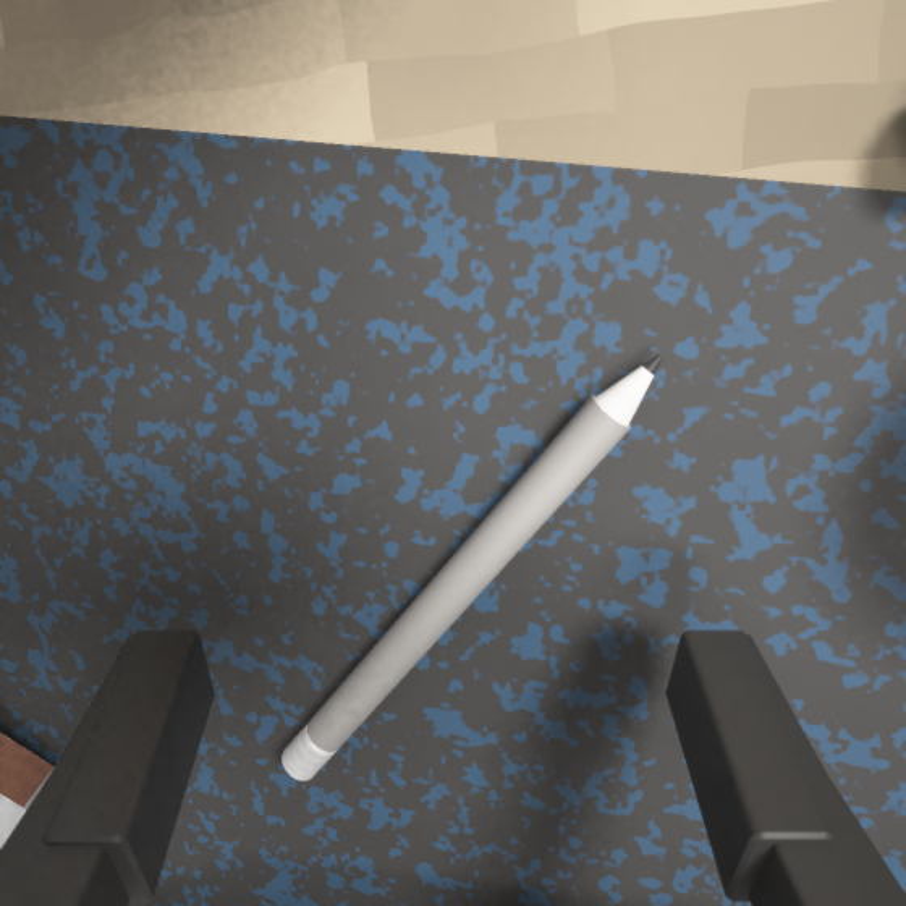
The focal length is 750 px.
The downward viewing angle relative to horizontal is 69°.
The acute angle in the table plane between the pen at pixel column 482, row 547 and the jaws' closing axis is 53°.
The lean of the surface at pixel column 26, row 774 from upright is 0°.
